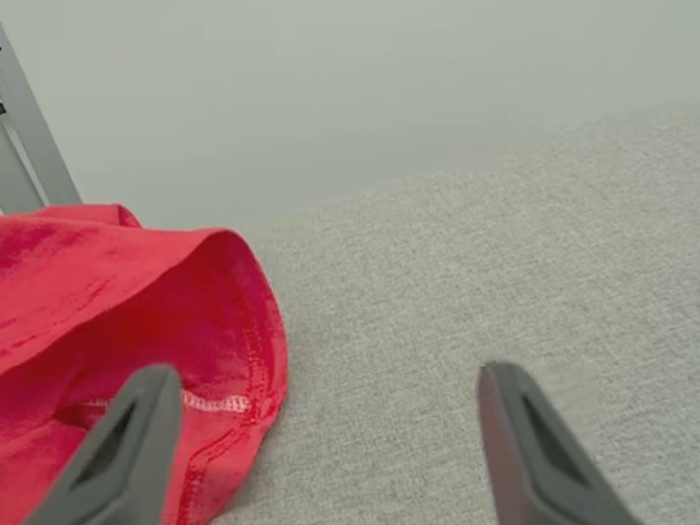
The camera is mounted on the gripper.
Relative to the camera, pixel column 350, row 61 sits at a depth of 71.6 cm.
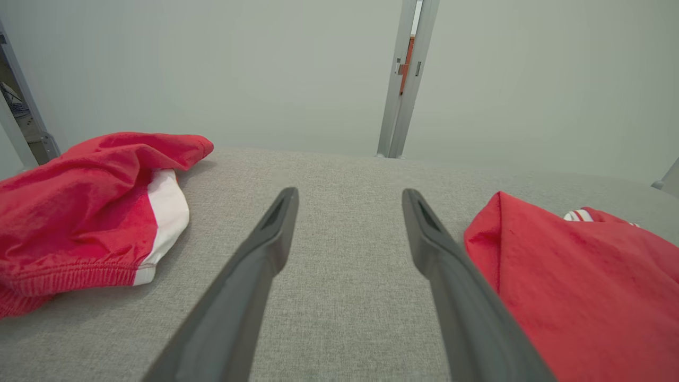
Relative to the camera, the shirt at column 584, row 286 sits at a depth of 18.1 cm.
